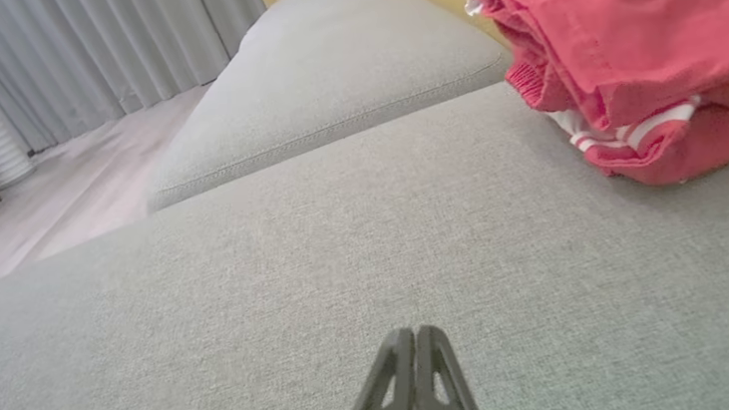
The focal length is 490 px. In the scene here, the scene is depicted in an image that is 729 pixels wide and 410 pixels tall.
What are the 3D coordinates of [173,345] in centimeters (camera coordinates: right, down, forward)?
(-9.7, 7.1, 24.9)

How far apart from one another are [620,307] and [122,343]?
0.250 metres

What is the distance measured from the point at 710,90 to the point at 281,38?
109.9 centimetres

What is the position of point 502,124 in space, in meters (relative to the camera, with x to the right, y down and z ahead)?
(0.094, -0.055, 0.346)

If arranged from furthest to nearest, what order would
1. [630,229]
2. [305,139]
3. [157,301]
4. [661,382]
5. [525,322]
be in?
[305,139] → [157,301] → [630,229] → [525,322] → [661,382]

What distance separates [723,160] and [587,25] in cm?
8.8

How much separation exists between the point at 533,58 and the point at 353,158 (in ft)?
0.506

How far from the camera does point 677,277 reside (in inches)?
7.03

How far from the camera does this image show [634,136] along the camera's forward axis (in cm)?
21.9

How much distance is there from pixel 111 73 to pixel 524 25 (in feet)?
13.473

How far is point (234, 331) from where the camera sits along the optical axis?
0.241 meters

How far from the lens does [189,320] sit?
262 mm

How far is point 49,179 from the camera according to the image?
3017 mm

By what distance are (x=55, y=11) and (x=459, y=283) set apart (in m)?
4.182

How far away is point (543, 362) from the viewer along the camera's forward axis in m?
0.168

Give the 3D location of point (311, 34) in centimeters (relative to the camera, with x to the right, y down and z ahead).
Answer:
(-10.4, -33.7, 109.0)

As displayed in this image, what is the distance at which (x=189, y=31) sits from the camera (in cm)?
378.2

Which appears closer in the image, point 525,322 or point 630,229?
point 525,322

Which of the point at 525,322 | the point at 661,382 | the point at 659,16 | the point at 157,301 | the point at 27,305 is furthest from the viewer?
the point at 27,305

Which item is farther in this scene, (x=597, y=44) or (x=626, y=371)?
(x=597, y=44)

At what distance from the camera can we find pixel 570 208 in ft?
0.765

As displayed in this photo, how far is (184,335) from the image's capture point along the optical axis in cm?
25.3

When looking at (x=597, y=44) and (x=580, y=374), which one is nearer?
(x=580, y=374)
